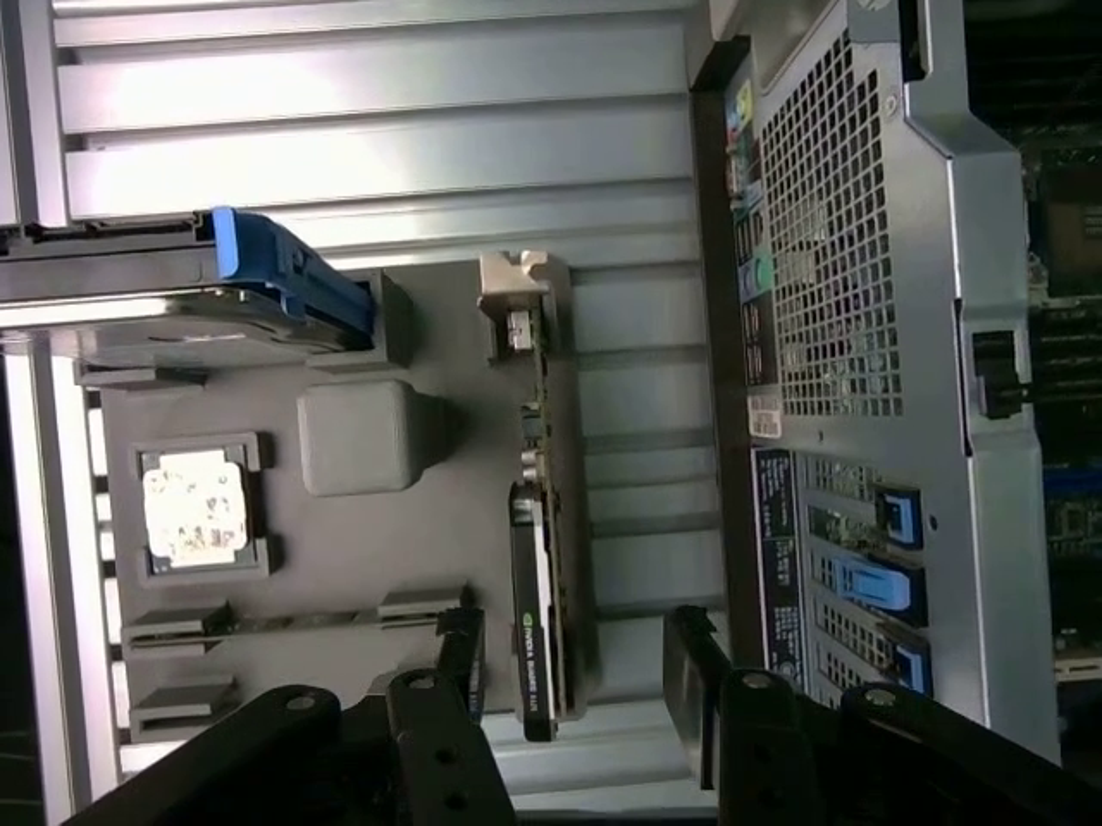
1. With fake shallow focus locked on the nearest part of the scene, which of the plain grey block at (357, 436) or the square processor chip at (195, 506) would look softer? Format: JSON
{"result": "the square processor chip"}
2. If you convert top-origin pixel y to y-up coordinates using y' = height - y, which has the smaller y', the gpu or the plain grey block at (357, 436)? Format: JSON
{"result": "the gpu"}
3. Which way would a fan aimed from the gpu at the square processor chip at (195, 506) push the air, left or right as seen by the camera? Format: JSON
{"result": "left"}
